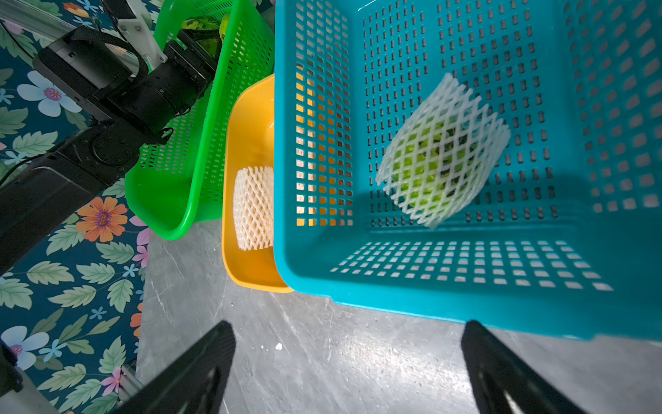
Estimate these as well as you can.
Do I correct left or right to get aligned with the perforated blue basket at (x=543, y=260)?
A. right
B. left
A.
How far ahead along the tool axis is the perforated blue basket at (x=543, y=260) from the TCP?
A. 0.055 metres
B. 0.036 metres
A.
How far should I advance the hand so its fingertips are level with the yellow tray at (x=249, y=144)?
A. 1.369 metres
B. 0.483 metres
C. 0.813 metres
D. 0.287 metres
D.
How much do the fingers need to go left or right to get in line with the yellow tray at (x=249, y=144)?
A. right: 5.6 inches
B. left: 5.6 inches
B.
